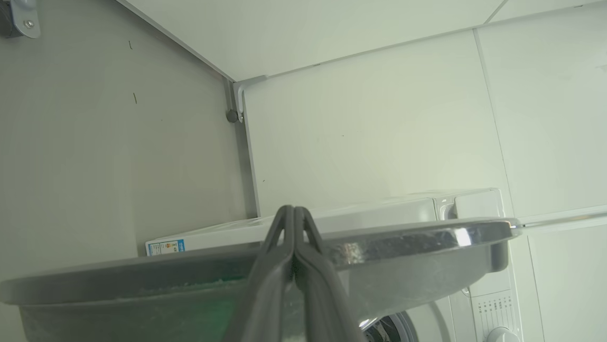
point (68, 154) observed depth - 0.51 m
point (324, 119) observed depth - 1.01 m
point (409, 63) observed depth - 0.92 m
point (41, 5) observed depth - 0.51 m
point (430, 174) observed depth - 0.87 m
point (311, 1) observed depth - 0.67 m
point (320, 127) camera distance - 1.01 m
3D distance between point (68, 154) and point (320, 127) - 0.76 m
